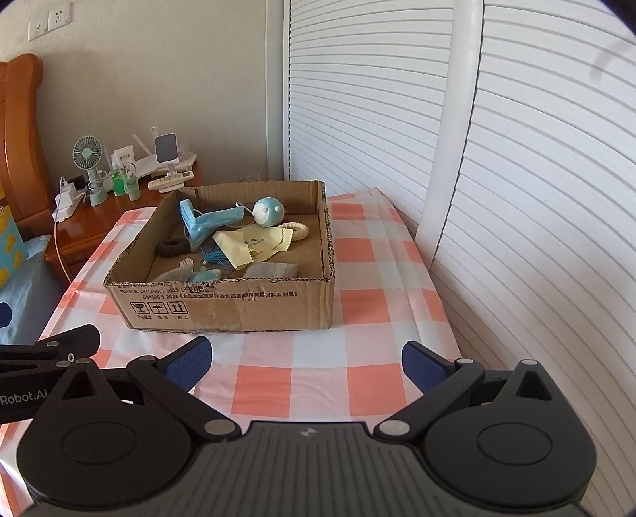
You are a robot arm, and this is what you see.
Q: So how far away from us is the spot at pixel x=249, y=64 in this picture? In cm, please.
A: 82.8 centimetres, roughly.
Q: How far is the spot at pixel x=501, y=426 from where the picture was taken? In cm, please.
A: Looks like 4.8 centimetres.
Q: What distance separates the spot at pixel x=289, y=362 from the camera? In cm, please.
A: It's roughly 29.8 centimetres from the lens.
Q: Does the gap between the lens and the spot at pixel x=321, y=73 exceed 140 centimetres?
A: No
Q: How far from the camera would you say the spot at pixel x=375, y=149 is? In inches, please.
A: Maybe 22.6 inches.
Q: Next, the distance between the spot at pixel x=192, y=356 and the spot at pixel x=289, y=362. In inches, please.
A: ~7.7 inches
